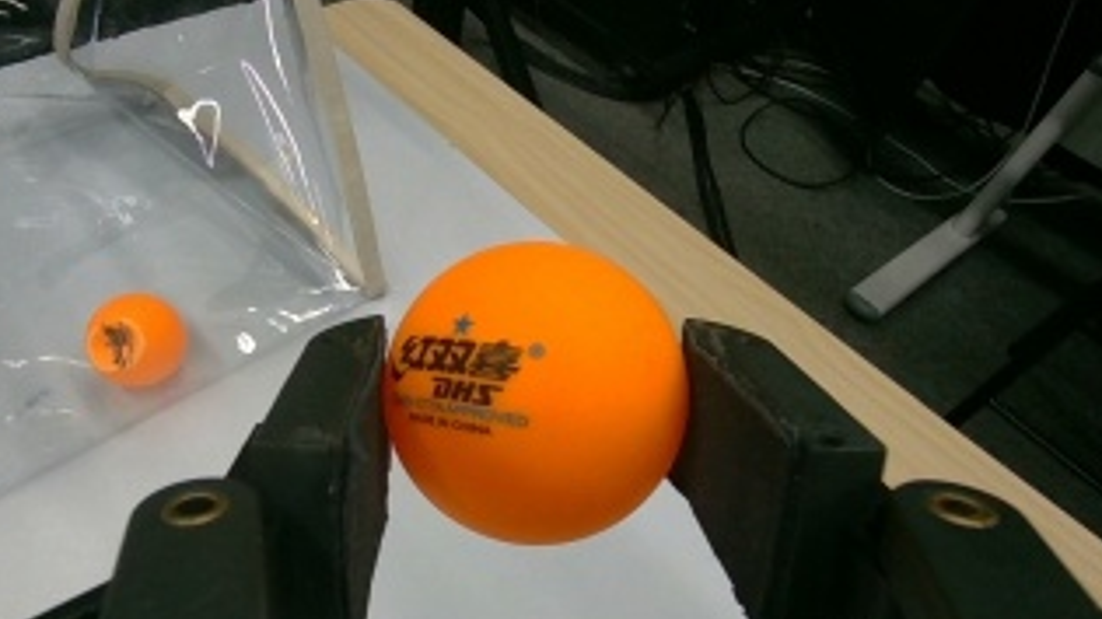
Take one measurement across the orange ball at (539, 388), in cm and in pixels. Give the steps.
Actual size ≈ 3.6 cm
Edges: (429, 499), (639, 289)
Size in the image = sqrt((639 - 429)^2 + (499 - 289)^2) = 297 px
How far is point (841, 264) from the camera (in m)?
1.40
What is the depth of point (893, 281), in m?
1.34
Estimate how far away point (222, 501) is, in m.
0.07
